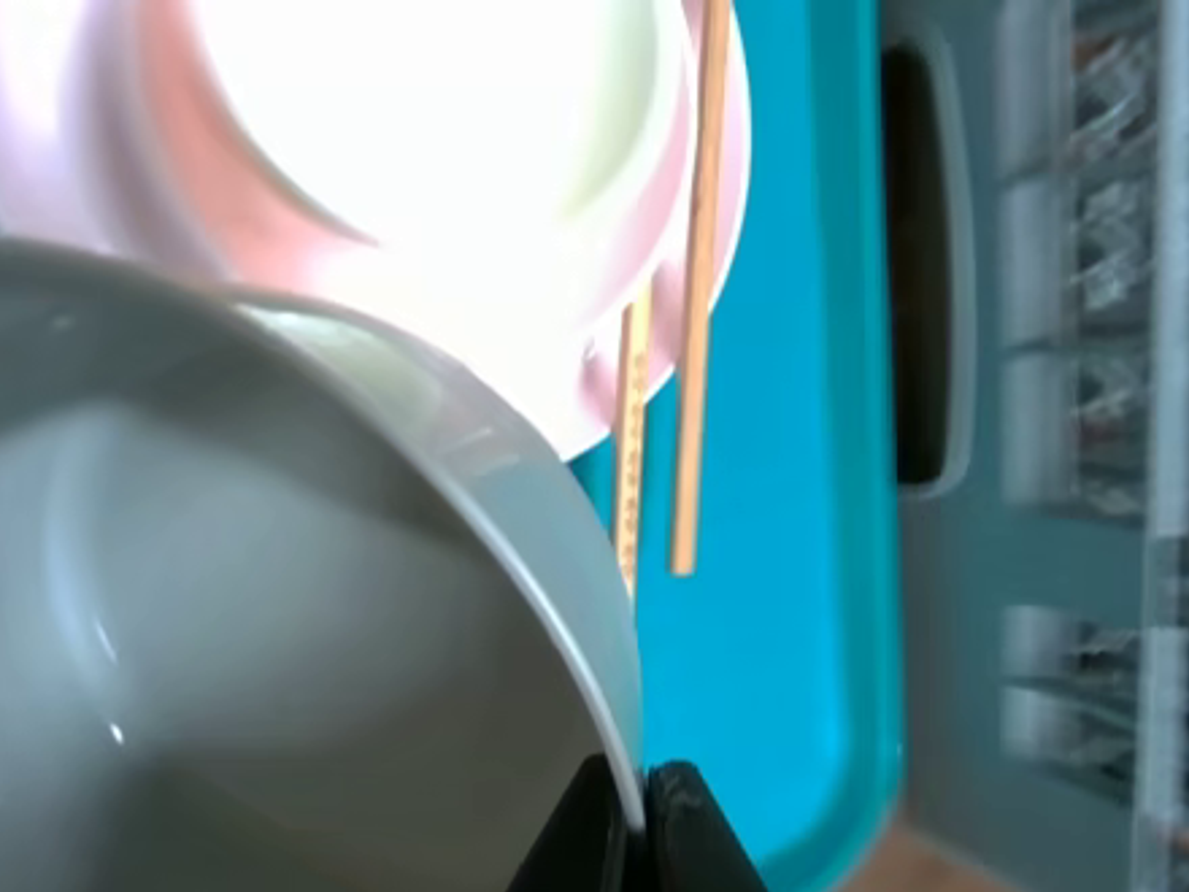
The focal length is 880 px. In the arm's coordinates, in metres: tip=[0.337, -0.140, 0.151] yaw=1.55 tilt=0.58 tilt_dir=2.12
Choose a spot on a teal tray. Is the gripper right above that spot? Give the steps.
Teal tray: pixel (774, 658)
Where the gripper would land: (472, 650)
Offset right in the image ≈ 0.145 m
Offset up in the image ≈ -0.060 m
Image right, in the arm's axes = (cos(yaw), sin(yaw)) = (cos(1.55), sin(1.55)) = (0.021, 1.000)
Image up, in the arm's axes = (-sin(yaw), cos(yaw)) = (-1.000, 0.021)
Move = offset right * image right + offset up * image up = 0.145 * (0.021, 1.000) + (-0.060) * (-1.000, 0.021) = (0.063, 0.144) m
Goal = tip + move = (0.337, -0.140) + (0.063, 0.144) = (0.400, 0.004) m
Length of the move = sqrt(0.063^2 + 0.144^2) = 0.157 m
Lined up (within 0.02 m)? 0.157 >= 0.02, so no
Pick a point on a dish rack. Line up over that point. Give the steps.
Dish rack: pixel (1084, 579)
Where the gripper would land: (472, 650)
Offset right in the image ≈ 0.209 m
Offset up in the image ≈ -0.022 m, after correcting for the viewing angle (in raw pixels, the point is above the landing spot)
Image right, in the arm's axes = (cos(yaw), sin(yaw)) = (cos(1.55), sin(1.55)) = (0.021, 1.000)
Image up, in the arm's axes = (-sin(yaw), cos(yaw)) = (-1.000, 0.021)
Move = offset right * image right + offset up * image up = 0.209 * (0.021, 1.000) + (-0.022) * (-1.000, 0.021) = (0.026, 0.209) m
Goal = tip + move = (0.337, -0.140) + (0.026, 0.209) = (0.363, 0.069) m
Length of the move = sqrt(0.026^2 + 0.209^2) = 0.211 m
Lined up before moving (within 0.02 m)? 0.211 >= 0.02, so no
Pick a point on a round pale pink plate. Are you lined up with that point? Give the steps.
Round pale pink plate: pixel (22, 55)
Where the gripper would land: (472, 650)
Offset right in the image ≈ -0.062 m
Offset up in the image ≈ 0.105 m
Image right, in the arm's axes = (cos(yaw), sin(yaw)) = (cos(1.55), sin(1.55)) = (0.021, 1.000)
Image up, in the arm's axes = (-sin(yaw), cos(yaw)) = (-1.000, 0.021)
Move = offset right * image right + offset up * image up = -0.062 * (0.021, 1.000) + 0.105 * (-1.000, 0.021) = (-0.106, -0.060) m
Goal = tip + move = (0.337, -0.140) + (-0.106, -0.060) = (0.231, -0.200) m
Length of the move = sqrt((-0.106)^2 + (-0.060)^2) = 0.122 m
Lined up (within 0.02 m)? 0.122 >= 0.02, so no
